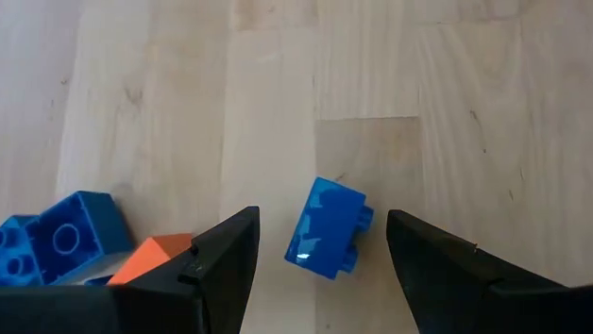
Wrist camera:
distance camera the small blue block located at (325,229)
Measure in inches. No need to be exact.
4

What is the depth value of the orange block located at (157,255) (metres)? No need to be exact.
0.11

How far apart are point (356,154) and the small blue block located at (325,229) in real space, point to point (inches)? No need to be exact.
2

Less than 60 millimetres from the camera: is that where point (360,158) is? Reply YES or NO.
NO

